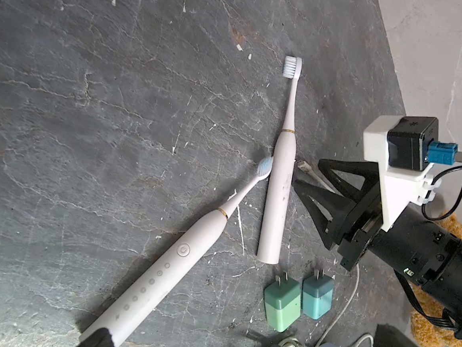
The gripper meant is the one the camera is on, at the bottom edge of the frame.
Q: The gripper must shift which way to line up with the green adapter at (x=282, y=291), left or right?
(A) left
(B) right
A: (B)
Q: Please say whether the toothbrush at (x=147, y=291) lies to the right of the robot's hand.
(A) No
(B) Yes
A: (A)
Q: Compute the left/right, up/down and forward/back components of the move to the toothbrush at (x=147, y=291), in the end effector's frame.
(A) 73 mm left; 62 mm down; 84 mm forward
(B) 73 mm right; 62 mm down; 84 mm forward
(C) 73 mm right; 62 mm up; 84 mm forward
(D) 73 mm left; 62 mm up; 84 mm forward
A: (A)
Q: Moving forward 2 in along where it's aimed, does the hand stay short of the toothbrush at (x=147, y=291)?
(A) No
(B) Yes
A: (B)
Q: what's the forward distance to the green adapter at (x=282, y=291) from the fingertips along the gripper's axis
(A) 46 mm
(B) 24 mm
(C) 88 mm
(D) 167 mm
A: (D)
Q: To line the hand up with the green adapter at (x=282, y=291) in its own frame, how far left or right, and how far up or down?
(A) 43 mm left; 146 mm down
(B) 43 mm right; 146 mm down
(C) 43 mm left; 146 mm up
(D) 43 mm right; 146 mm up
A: (B)
